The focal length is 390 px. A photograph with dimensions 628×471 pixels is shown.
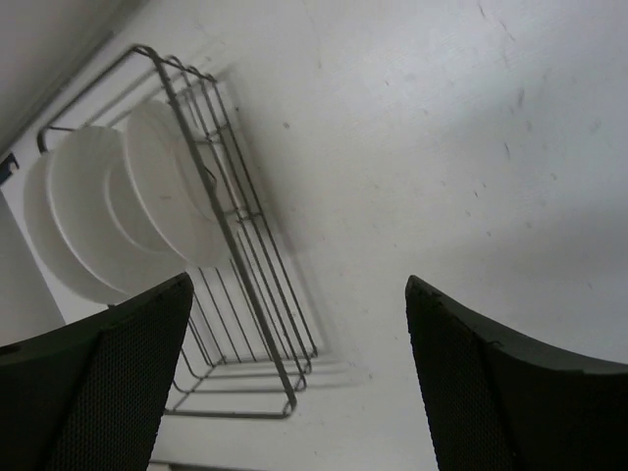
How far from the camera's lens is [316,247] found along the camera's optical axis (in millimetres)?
457

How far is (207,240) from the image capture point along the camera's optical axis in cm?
37.1

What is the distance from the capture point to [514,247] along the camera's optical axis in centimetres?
35.3

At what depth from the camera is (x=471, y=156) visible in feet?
1.138

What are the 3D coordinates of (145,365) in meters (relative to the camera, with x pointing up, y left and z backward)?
(-0.036, 0.048, -0.109)

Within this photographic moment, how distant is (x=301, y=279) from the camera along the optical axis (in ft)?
1.578

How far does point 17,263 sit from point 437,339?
1.036m

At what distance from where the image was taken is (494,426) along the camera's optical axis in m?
0.076

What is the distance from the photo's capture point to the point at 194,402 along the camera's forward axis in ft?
2.225

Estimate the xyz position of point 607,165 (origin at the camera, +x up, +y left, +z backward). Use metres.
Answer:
(0.061, -0.234, -0.303)

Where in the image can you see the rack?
[245,245]

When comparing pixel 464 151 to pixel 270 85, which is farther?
pixel 270 85

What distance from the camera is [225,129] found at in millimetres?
465

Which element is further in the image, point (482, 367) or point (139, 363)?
point (139, 363)

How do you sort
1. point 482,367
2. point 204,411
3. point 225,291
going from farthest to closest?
point 204,411 > point 225,291 > point 482,367

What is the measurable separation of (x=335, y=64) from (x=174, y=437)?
733 millimetres

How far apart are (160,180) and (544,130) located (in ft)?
1.079

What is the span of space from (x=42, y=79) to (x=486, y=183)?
66.3cm
